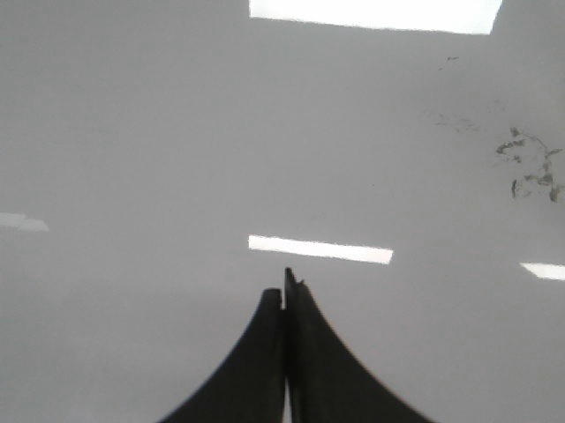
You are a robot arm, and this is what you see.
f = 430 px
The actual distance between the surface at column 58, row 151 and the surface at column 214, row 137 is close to 0.124 m.
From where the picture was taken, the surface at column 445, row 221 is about 0.340 m away.
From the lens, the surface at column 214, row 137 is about 0.351 m away.
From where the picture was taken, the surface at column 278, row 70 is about 0.360 m away.
